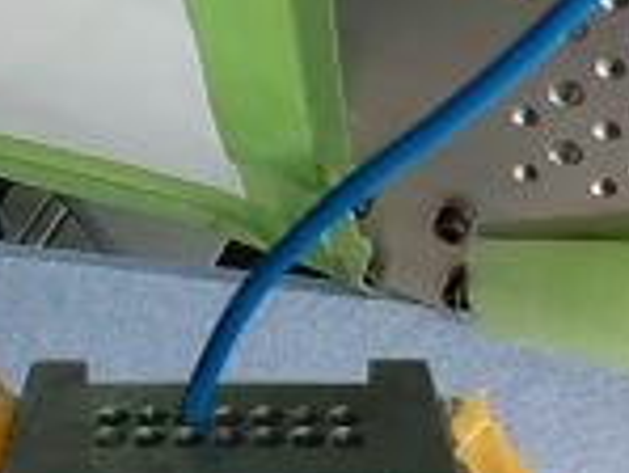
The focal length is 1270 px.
Input: How far is it from pixel <572, 162> over to pixel <284, 162>, in inches? No need to be exact. Leave out the unit.
Output: 3
Input: Can you tell how far pixel <356, 27> is from the camera, in inches? No need to be exact. Leave out the unit.
Output: 13
Input: what depth is pixel <284, 162> at
I need it in inches. No need to be exact. Leave out the unit.
Output: 15
Input: Of pixel <580, 306> and pixel <483, 382>, which is a longer way from the camera?
Output: pixel <483, 382>
Input: Please tell me the depth of pixel <360, 230> as seen from the camera. I need it in inches. No need to be exact. Leave out the unit.
Output: 15
